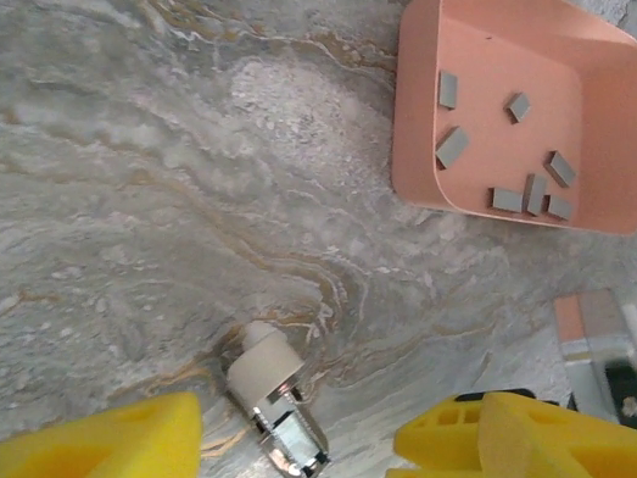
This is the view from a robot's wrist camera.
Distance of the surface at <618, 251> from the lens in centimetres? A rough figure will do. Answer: About 36 cm
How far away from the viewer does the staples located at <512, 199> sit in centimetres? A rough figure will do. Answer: About 30 cm
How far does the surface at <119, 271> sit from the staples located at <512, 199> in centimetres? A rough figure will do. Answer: About 23 cm
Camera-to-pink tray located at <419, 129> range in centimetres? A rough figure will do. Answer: About 23 cm
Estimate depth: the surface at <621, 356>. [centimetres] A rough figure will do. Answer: About 15 cm
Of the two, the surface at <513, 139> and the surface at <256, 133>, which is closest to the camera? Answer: The surface at <256, 133>
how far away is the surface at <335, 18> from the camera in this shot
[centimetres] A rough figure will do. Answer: About 25 cm
